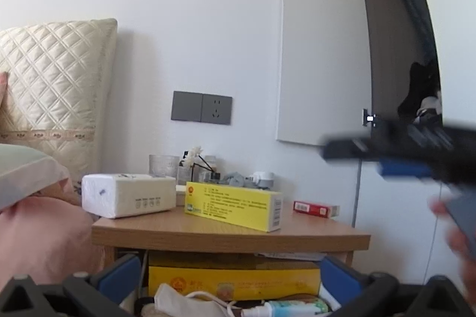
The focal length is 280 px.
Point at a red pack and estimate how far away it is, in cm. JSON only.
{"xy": [316, 209], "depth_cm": 53.1}
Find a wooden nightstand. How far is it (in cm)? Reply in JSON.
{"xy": [232, 236], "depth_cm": 34.5}
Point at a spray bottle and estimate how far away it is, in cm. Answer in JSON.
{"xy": [284, 311], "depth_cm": 36.0}
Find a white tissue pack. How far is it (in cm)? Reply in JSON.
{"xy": [129, 195], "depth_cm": 37.0}
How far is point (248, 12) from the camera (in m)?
0.750
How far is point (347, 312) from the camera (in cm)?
6.9
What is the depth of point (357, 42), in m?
0.810
